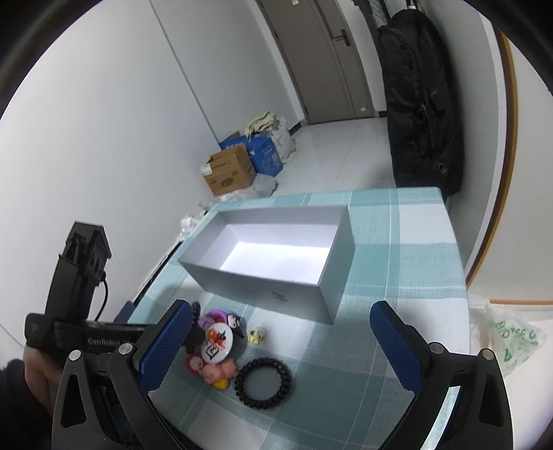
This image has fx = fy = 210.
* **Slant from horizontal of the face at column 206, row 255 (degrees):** 87
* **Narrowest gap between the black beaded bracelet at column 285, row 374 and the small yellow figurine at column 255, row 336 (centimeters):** 2.1
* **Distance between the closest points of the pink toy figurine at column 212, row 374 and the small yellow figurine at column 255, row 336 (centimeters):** 2.7
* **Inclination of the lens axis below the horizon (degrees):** 34
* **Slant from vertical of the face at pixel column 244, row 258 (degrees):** 87
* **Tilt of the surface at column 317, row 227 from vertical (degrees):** 3
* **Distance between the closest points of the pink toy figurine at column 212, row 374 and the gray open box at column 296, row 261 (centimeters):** 6.1
